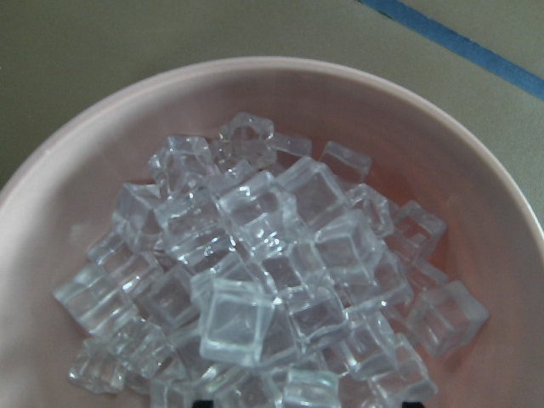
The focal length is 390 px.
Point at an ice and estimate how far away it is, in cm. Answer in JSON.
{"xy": [446, 316], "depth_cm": 16.6}
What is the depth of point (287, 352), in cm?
15.4
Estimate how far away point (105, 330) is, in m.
0.167
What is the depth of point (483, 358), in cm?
16.5
